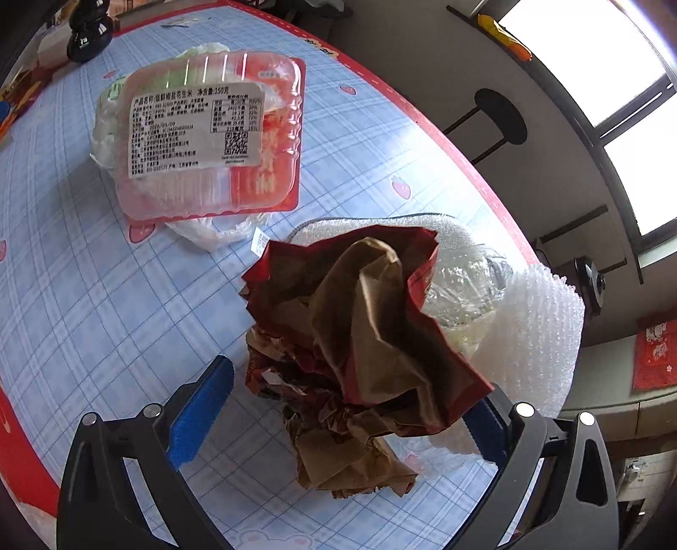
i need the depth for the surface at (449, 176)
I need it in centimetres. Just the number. 31.0
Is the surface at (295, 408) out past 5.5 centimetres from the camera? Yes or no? yes
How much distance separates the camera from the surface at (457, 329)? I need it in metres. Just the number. 0.140
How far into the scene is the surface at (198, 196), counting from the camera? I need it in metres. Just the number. 0.135
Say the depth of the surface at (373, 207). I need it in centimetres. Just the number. 24.3
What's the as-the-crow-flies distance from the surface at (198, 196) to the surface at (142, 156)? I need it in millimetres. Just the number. 45
